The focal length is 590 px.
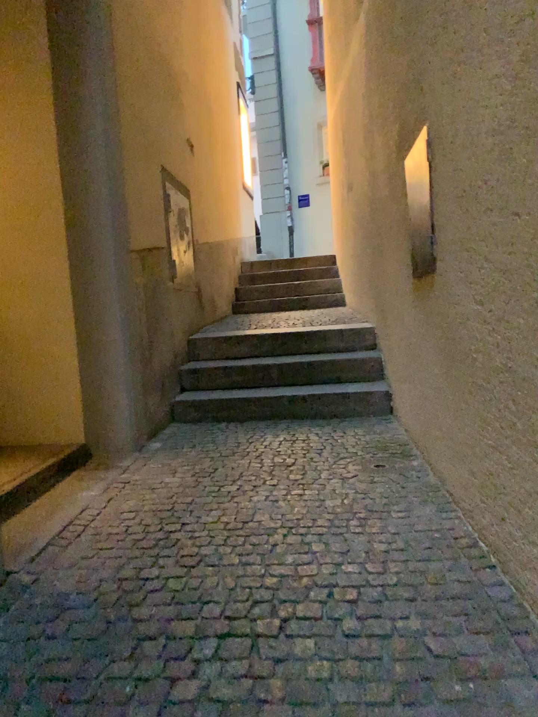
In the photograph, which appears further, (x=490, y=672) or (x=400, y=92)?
(x=400, y=92)

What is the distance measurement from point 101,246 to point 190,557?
180cm

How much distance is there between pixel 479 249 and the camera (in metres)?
1.58

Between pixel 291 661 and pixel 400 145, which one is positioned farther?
pixel 400 145

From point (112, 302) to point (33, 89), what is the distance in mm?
1143

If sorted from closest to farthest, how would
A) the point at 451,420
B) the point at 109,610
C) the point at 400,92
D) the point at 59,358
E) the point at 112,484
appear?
the point at 109,610 → the point at 451,420 → the point at 112,484 → the point at 400,92 → the point at 59,358

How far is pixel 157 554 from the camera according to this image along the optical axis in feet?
5.82

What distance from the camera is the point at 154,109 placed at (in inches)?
148

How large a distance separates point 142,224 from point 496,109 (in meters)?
2.43

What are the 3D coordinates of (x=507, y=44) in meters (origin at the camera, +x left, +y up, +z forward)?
(-0.53, 0.67, 1.31)

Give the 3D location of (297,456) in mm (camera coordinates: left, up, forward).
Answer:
(-137, -498, 2785)

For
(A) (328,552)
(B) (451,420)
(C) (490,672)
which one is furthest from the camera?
(B) (451,420)

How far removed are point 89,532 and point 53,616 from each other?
0.54 metres

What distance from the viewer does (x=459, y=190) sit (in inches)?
68.2

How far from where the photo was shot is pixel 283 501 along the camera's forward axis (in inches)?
86.0

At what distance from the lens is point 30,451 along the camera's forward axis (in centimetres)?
292

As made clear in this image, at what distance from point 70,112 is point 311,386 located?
213 centimetres

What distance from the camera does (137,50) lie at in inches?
142

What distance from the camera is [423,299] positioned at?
101 inches

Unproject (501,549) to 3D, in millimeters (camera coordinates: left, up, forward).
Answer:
(-595, -505, 1508)

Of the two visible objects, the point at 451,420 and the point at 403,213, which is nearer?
the point at 451,420

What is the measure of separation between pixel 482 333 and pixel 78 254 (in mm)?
2126

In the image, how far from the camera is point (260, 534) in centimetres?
188
